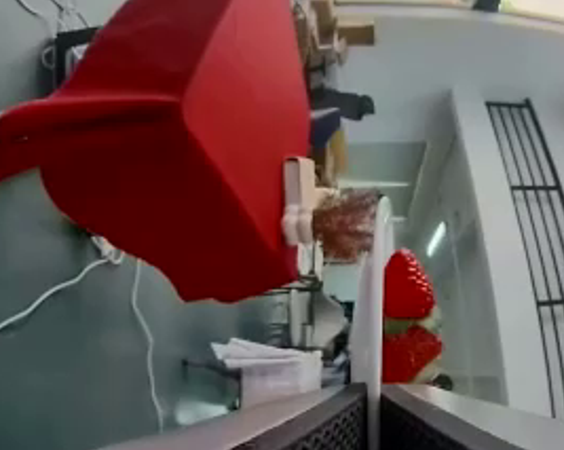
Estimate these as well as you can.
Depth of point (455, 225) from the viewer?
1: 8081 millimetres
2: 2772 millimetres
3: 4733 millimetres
3
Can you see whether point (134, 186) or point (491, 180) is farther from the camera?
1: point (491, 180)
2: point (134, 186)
1
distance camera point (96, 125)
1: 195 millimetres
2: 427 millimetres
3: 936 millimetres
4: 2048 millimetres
2
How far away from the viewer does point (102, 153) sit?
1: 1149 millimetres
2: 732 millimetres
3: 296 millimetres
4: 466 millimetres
4
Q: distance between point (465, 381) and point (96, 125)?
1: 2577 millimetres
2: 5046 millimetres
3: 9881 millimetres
2
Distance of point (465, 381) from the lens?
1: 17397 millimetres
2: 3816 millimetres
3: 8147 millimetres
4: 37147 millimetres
2
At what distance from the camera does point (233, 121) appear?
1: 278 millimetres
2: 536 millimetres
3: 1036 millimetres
2
